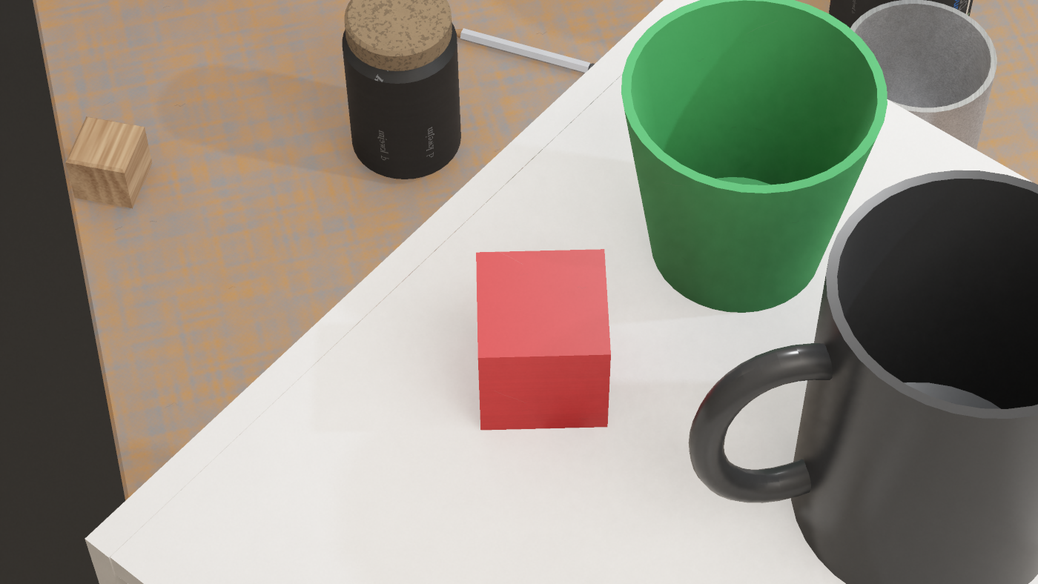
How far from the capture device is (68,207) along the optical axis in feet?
7.456

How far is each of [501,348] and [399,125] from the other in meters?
0.527

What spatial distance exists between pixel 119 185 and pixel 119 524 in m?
0.543

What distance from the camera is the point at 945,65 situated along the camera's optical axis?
1181 millimetres

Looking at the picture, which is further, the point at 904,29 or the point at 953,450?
the point at 904,29

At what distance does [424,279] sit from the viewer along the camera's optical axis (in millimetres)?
732

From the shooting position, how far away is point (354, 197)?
1.216 meters

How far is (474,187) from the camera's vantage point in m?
0.754

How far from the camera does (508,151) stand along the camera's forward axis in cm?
76.3

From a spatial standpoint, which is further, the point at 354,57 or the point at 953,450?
the point at 354,57

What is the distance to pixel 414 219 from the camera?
3.959 ft

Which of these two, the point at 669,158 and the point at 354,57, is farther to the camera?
the point at 354,57

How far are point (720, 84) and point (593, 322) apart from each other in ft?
0.330

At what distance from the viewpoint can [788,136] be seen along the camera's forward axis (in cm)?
73.2

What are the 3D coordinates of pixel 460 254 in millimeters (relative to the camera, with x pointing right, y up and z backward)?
(-19, 12, -738)

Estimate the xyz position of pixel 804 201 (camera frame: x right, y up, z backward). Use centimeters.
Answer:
(8.5, 2.7, -66.3)

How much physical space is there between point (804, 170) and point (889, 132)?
0.049 metres
